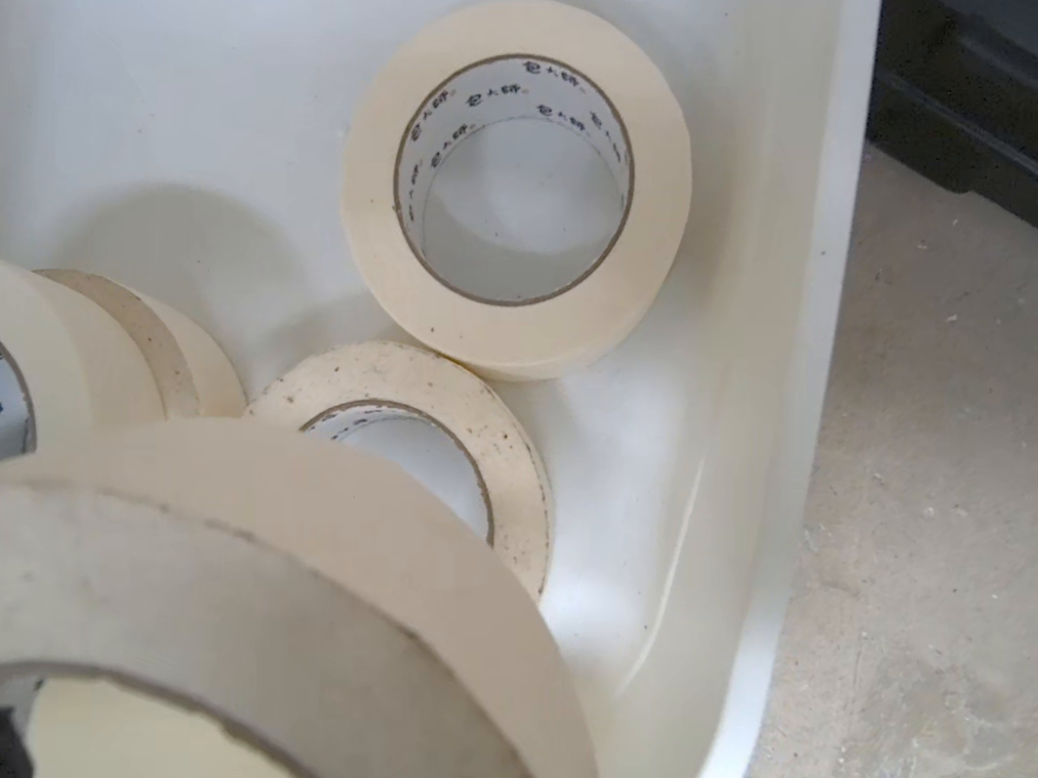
Not the length, the width: how wide is the art tape roll near 513,57? about 0.117 metres
Roughly how far is the art tape roll near 513,57 from the white storage box near 14,62 in the actual scene? about 0.210 metres
Between the art tape roll near 513,57 and the white storage box, which is at greater depth? the white storage box
